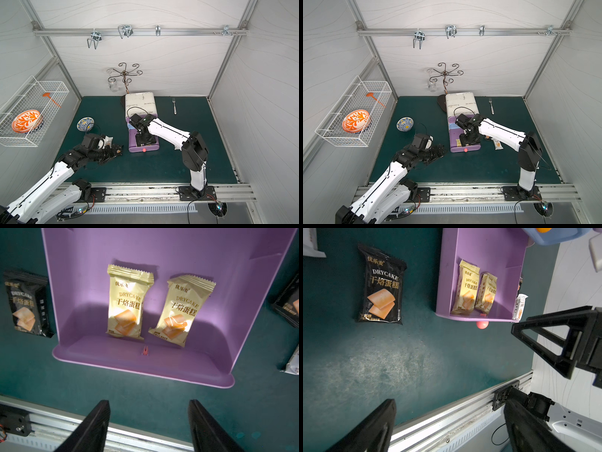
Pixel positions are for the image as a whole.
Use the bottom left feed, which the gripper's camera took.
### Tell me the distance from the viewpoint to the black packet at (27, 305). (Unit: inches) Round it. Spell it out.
seven inches

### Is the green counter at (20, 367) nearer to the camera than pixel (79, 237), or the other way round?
pixel (79, 237)

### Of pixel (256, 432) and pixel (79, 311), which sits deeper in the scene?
pixel (256, 432)

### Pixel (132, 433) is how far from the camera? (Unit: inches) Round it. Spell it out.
ten inches

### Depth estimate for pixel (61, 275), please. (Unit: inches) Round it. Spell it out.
five inches

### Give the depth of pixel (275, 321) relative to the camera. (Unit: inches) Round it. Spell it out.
seven inches

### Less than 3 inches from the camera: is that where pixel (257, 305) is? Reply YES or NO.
NO

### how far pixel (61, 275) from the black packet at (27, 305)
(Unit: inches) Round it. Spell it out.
three inches

